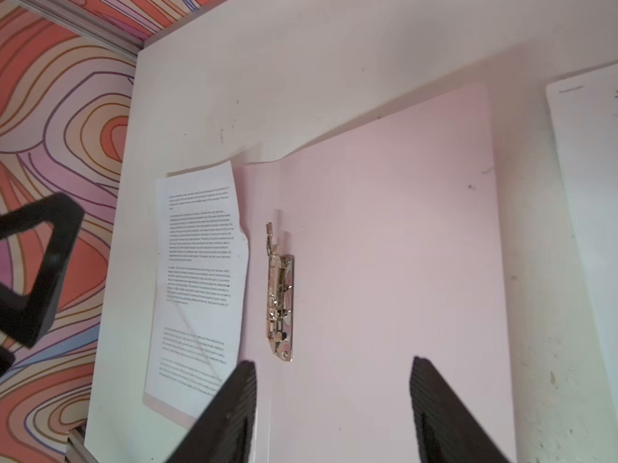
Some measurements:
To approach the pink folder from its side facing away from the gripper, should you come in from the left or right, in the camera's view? Right.
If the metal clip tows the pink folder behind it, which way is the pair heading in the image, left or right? Left.
